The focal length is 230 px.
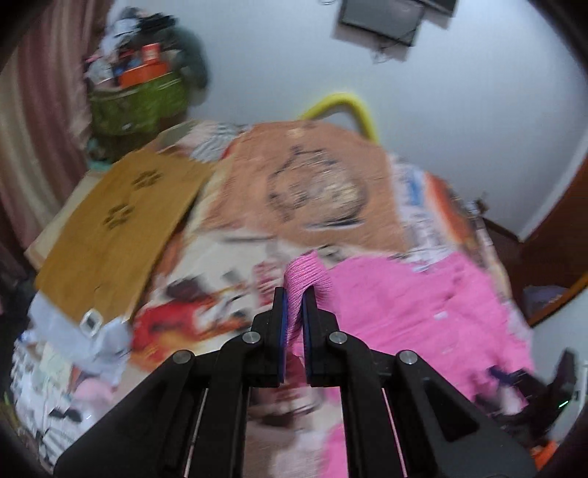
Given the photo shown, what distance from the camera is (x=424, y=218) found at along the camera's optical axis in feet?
1.584

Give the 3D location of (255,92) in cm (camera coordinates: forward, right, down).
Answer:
(115.2, -23.5, -87.8)

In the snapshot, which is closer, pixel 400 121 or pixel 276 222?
pixel 276 222

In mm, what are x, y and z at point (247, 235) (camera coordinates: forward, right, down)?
(410, -87, -4)

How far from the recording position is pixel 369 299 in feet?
1.026

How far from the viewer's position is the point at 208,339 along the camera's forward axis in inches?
9.70

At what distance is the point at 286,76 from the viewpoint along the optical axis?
105.7 centimetres

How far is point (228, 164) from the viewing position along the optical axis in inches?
20.61

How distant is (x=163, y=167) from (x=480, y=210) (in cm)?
118.9

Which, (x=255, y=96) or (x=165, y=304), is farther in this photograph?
(x=255, y=96)

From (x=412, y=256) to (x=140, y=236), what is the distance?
21.78 inches

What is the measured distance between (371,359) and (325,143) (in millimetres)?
579

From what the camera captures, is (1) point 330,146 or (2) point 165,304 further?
(1) point 330,146

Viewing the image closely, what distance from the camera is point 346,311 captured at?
12.03 inches

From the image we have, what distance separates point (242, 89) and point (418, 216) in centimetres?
124.1

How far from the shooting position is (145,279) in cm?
35.0

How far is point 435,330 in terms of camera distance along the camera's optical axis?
263mm
